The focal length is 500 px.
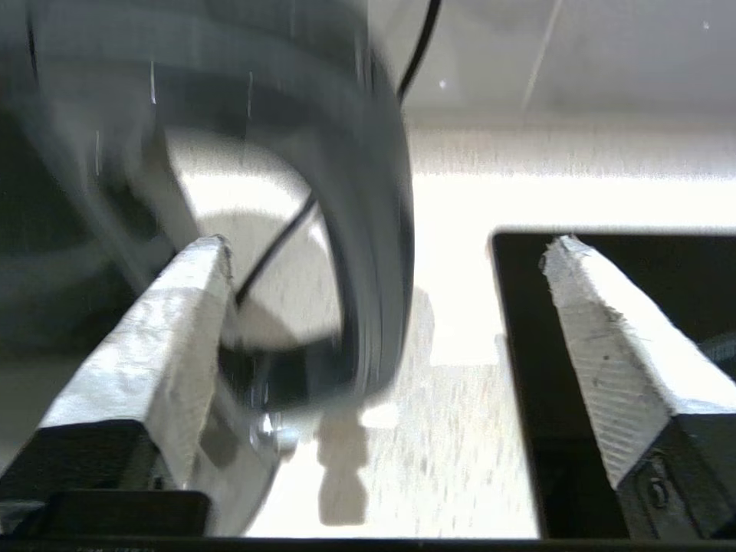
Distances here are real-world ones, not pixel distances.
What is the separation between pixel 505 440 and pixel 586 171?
0.772 ft

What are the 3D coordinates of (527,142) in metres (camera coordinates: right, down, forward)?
(0.133, -0.112, 0.427)

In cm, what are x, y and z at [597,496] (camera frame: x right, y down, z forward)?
(12.0, 11.5, 26.3)

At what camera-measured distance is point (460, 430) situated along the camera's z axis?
285mm

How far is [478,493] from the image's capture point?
0.265 meters

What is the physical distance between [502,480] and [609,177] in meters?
0.258

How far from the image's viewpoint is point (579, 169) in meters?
0.407

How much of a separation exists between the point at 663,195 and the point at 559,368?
0.179 meters

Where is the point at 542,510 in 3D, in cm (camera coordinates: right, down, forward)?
(9.0, 12.2, 25.9)

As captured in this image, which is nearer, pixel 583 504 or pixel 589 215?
pixel 583 504

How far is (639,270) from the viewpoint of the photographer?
35.1 cm

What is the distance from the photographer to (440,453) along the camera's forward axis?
27.7 centimetres

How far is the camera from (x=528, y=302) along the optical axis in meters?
0.334

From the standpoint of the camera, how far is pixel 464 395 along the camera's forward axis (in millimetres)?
297

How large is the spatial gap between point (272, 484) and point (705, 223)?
0.351 m

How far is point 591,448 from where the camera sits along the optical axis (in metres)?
0.278

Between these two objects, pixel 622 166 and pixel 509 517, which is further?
pixel 622 166

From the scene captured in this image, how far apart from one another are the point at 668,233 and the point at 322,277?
25.3 cm

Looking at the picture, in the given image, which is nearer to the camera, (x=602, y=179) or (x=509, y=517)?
(x=509, y=517)

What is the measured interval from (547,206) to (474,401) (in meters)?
0.178

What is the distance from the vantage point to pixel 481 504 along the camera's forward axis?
26.1 cm
